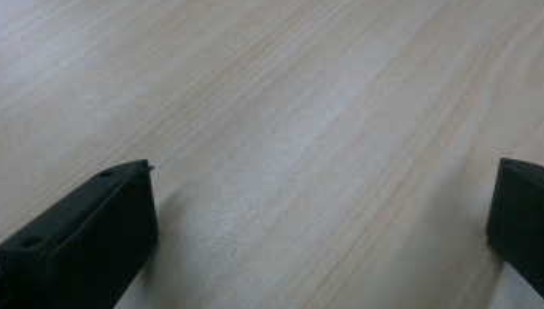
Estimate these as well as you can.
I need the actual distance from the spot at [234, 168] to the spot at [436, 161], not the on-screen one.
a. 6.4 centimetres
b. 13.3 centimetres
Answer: a.
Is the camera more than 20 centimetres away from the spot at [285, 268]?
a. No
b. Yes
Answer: a.
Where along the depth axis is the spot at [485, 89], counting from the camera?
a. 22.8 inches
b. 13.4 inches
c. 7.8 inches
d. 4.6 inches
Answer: d.
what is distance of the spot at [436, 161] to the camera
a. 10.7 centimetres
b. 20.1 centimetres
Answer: a.
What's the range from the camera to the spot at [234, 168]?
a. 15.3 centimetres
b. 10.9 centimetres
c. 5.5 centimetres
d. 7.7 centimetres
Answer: b.
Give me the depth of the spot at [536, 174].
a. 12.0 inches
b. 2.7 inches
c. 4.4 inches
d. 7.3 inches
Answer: b.
